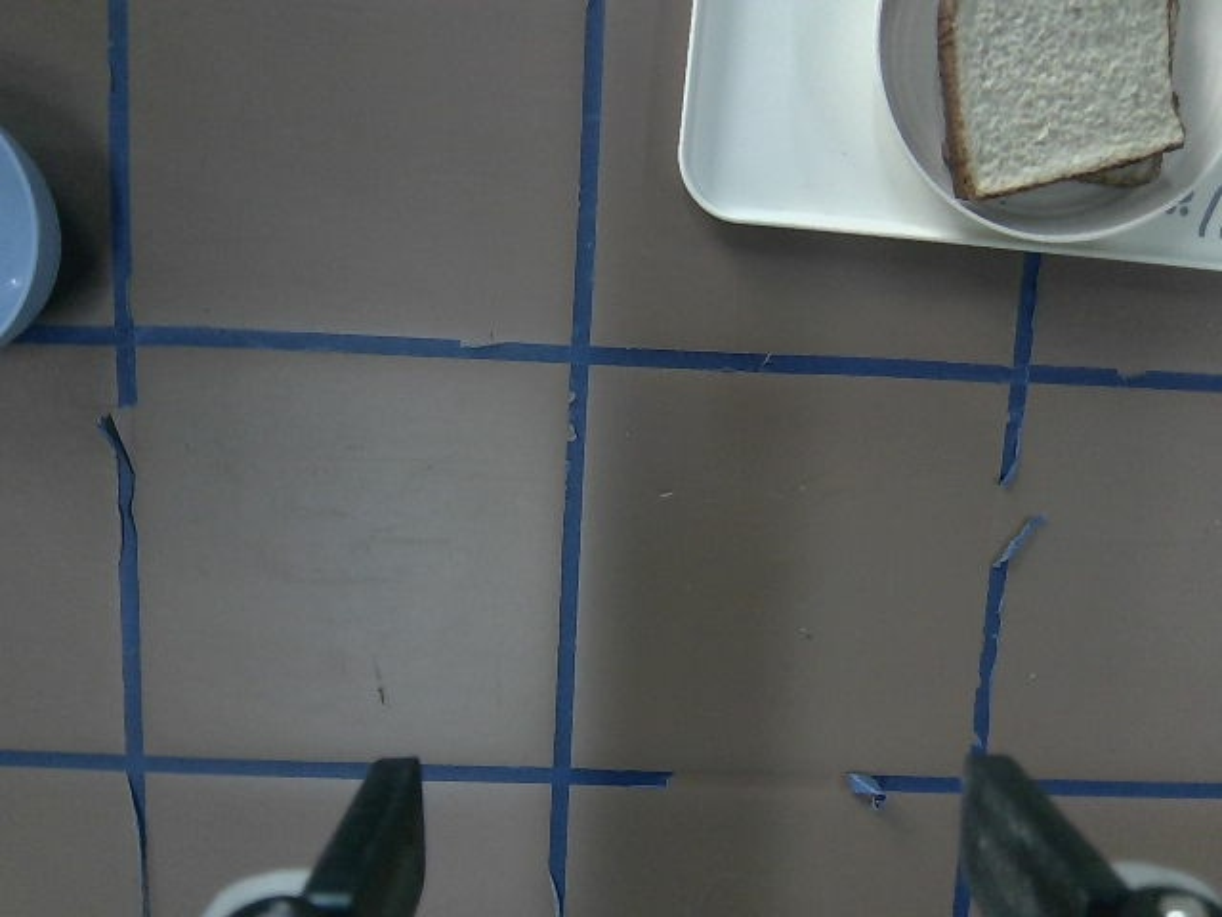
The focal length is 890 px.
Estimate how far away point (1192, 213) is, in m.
0.48
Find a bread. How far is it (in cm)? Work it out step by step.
Position in the image: (1058, 94)
Endpoints: (944, 101), (1171, 83)
Apparent size = √((1171 − 944)² + (101 − 83)²) = 228 px
Physical size ≈ 10.7 cm
Depth = focal length × physical size ÷ apparent size = 890 × 10.7 ÷ 228 = 41.8 cm
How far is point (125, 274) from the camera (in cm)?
46.5
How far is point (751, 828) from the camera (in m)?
0.52
